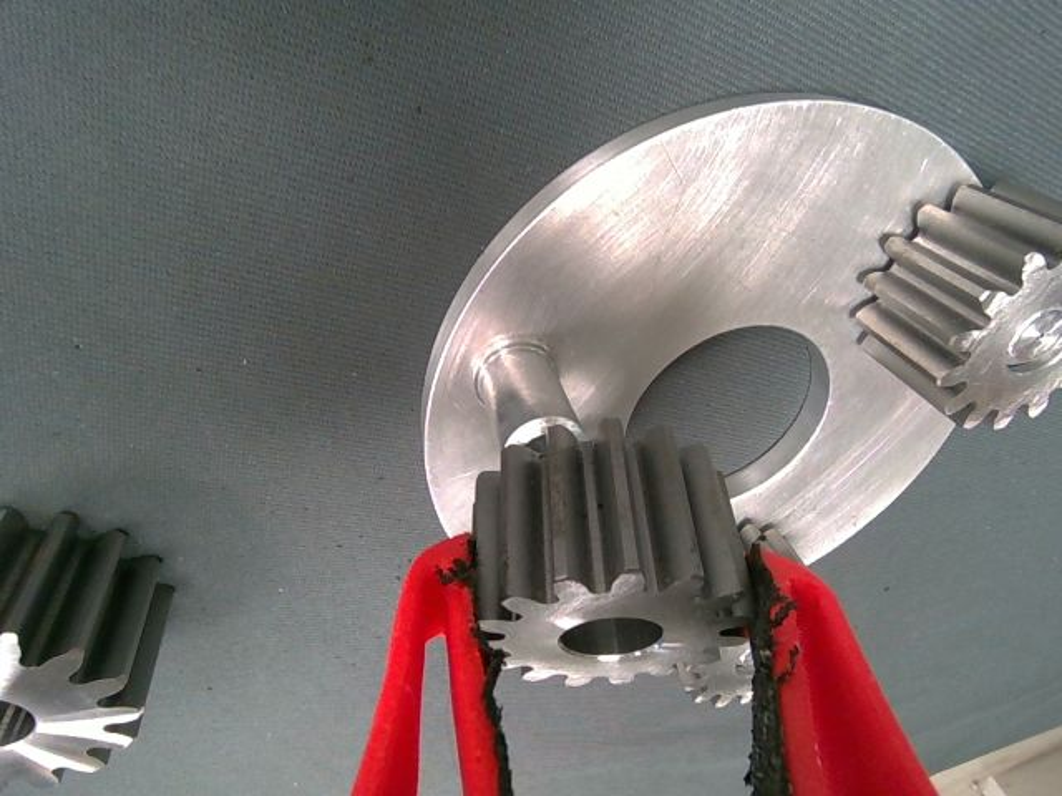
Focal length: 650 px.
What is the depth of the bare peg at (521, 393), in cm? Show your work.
Actual size ≈ 1.5 cm
Edge pixels: (487, 407), (559, 378)
Size in pixels = √((559 − 487)² + (407 − 378)²) = 78 px
Depth = focal length × actual size / size in pixels = 650 × 1.5 / 78 = 12.5 cm
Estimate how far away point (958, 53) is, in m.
0.119
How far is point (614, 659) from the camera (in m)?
0.100
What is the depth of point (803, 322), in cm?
13.6
